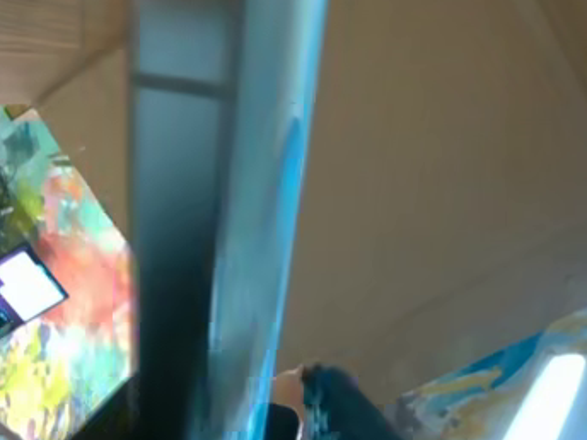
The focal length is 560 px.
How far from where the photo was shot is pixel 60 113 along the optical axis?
3.018 ft

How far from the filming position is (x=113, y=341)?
2651 millimetres

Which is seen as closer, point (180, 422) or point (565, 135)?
point (180, 422)

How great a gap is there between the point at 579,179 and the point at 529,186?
7.3 cm

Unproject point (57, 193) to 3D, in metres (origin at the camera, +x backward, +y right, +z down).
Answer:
(-2.405, -1.063, -0.117)

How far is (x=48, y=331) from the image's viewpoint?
8.482ft

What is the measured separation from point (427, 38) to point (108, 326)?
7.318ft

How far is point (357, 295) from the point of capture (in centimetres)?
97.7

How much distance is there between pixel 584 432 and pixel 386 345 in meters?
2.17

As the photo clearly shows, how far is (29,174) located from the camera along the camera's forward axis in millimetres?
2359

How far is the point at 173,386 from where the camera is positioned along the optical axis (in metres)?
0.07

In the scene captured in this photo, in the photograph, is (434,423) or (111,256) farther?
(434,423)

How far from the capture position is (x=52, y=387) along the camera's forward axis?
2661 millimetres

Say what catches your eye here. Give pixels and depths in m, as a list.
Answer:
- phone (222,193): 0.055 m

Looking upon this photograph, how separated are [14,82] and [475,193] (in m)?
0.72

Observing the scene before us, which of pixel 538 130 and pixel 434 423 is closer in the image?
pixel 538 130

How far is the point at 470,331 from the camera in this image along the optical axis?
0.99m

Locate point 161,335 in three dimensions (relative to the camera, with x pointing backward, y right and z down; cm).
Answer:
(-6.2, -1.5, 1.3)
